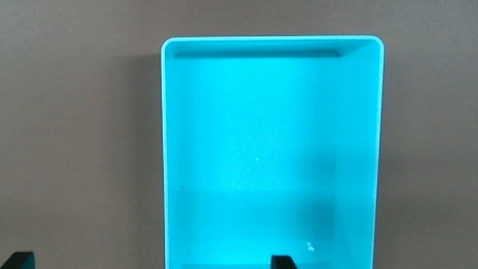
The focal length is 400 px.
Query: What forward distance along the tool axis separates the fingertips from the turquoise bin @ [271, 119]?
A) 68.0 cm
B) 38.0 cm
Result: B)
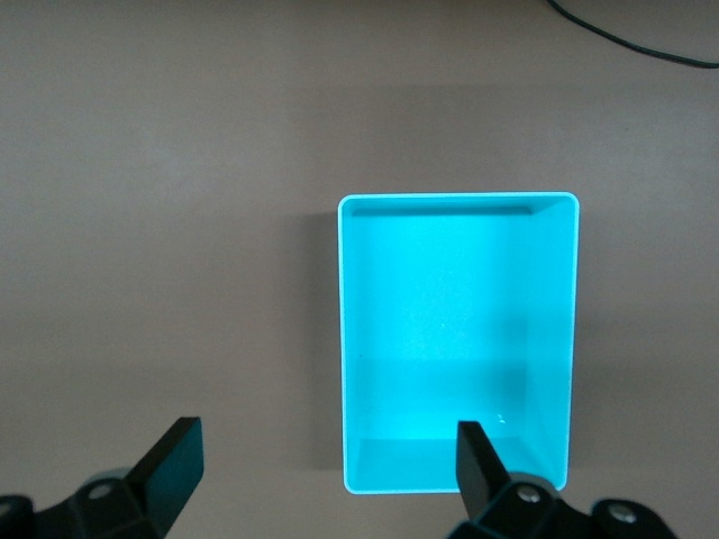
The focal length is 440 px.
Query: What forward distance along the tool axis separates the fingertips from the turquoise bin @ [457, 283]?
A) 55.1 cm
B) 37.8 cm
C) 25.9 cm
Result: B)
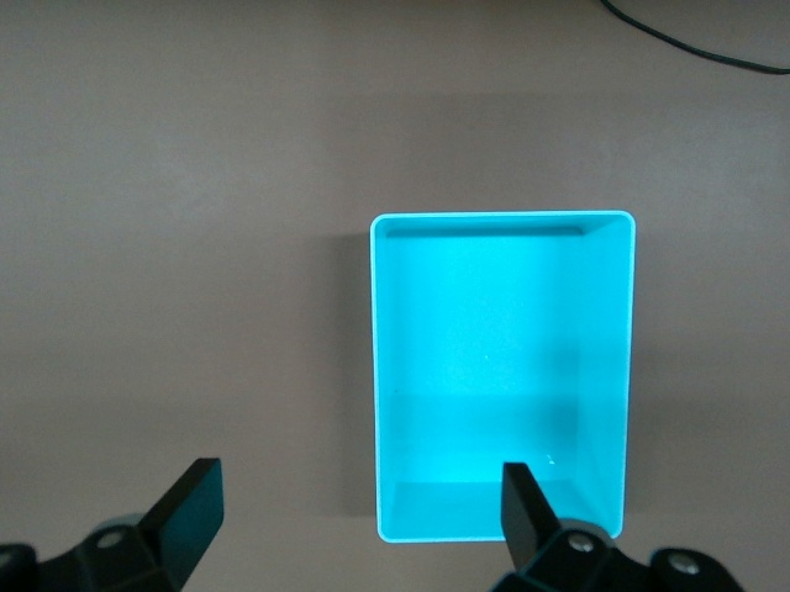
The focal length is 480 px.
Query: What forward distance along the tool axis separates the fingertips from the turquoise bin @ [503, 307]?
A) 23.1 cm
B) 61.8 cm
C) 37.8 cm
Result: C)
